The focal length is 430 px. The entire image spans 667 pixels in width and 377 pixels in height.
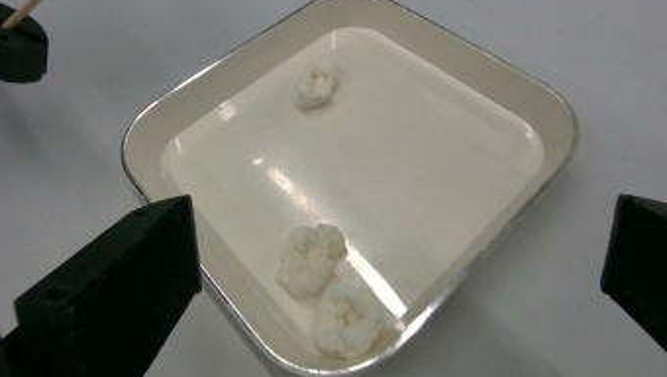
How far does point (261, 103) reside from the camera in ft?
0.694

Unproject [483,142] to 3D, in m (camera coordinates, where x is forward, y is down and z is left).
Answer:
(0.181, -0.020, -0.065)

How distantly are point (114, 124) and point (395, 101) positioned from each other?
0.141 m

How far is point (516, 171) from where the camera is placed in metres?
0.170

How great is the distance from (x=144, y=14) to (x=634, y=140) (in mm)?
279

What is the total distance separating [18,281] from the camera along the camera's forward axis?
0.588ft

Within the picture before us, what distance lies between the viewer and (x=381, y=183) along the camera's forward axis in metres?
0.177

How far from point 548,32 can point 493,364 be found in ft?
0.560

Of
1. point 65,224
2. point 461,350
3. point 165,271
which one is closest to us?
point 165,271

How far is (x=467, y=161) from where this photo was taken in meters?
0.177

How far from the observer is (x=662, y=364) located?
0.130 meters

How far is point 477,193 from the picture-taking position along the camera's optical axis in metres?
0.168

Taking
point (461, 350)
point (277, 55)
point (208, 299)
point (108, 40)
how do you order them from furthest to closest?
point (108, 40), point (277, 55), point (208, 299), point (461, 350)

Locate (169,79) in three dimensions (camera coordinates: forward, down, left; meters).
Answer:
(0.233, -0.059, 0.088)

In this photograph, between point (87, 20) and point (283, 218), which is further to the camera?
point (87, 20)

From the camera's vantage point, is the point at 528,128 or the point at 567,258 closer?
the point at 567,258

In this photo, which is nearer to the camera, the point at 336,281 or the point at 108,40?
the point at 336,281

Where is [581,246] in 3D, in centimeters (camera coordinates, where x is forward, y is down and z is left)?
(15.4, 2.2, -9.3)

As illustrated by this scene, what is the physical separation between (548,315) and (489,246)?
1.32 inches

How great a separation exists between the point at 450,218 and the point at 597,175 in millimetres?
65

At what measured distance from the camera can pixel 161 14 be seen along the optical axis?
0.878 ft

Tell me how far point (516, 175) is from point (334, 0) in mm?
132

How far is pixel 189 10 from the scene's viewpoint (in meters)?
0.266
